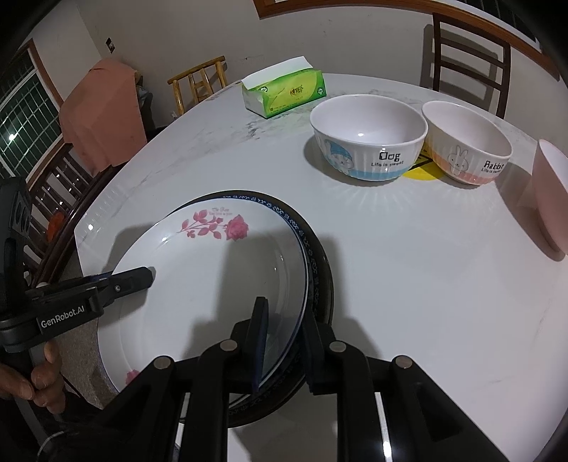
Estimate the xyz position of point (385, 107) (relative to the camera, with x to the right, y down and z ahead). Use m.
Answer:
(0.117, -0.153, 0.186)

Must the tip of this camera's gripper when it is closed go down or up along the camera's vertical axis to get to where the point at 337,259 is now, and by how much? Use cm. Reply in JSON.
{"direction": "up", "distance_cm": 2.6}

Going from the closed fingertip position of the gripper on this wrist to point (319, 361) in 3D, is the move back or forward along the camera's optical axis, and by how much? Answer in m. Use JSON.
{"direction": "back", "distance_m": 0.057}

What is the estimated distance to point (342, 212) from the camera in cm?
19.0

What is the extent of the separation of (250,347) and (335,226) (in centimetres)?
13.3

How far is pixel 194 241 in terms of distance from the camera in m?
0.187

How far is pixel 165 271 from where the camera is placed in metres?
0.180

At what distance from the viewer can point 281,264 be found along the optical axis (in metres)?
0.148

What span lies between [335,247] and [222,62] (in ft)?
4.962

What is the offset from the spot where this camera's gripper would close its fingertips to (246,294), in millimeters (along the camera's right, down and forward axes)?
(-25, -2, 25)

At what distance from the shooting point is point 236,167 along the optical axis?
26.9 centimetres

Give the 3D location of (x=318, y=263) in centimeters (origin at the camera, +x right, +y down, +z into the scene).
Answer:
(2.5, 1.2, 13.9)

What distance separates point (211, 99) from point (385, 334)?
0.692 metres

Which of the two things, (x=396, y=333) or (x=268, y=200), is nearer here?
(x=396, y=333)

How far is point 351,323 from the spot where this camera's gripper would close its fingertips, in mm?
52

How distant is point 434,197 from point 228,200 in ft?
0.644

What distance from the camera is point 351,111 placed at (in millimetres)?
203

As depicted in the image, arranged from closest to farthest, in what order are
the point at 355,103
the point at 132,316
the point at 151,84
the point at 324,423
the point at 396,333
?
the point at 324,423, the point at 396,333, the point at 132,316, the point at 355,103, the point at 151,84

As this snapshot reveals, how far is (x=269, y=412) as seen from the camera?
0.322ft

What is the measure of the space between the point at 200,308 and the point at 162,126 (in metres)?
2.616

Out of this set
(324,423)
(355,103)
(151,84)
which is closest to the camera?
(324,423)

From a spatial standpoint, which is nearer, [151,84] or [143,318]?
[143,318]

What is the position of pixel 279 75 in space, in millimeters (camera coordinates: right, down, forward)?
(-1, -294, 294)

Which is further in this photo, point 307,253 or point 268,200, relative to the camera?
point 268,200

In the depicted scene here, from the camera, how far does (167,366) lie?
0.063m

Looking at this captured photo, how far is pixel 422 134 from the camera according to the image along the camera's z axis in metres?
0.137

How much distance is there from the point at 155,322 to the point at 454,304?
241 millimetres
